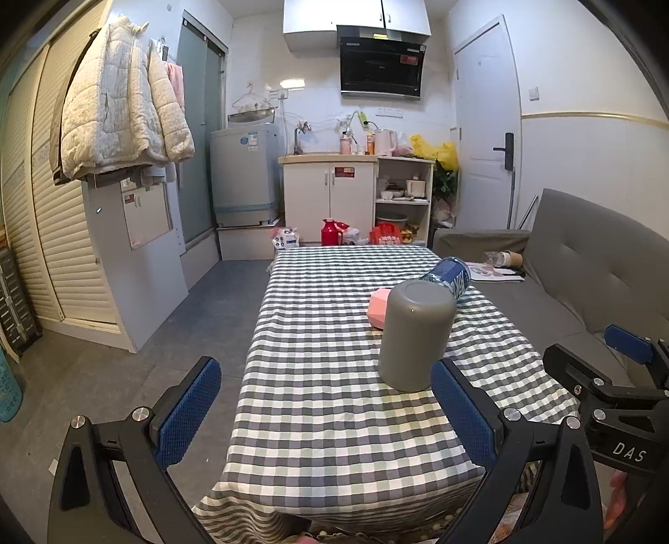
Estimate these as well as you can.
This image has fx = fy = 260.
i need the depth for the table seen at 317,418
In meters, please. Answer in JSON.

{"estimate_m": 0.223}

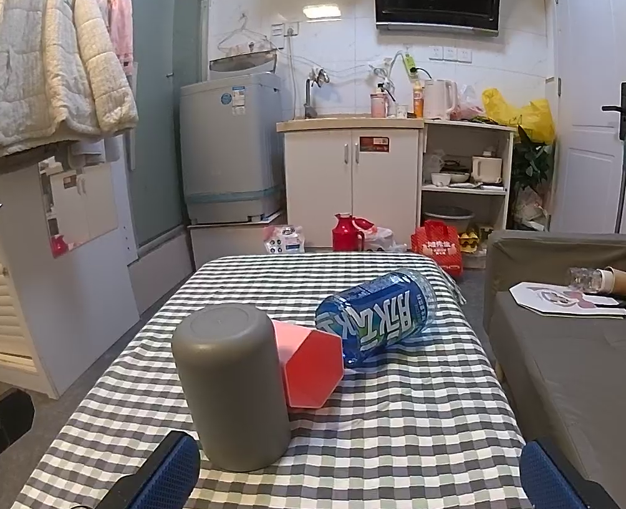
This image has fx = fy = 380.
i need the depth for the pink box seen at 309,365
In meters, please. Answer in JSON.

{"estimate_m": 0.285}

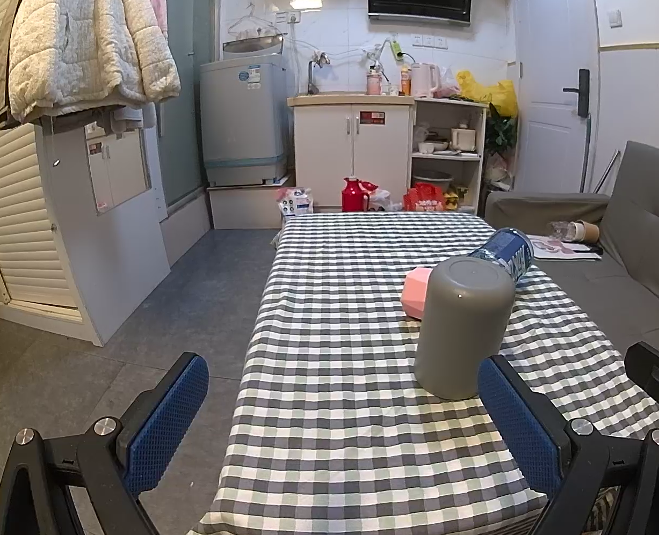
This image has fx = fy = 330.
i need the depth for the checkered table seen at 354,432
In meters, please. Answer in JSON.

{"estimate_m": 0.225}

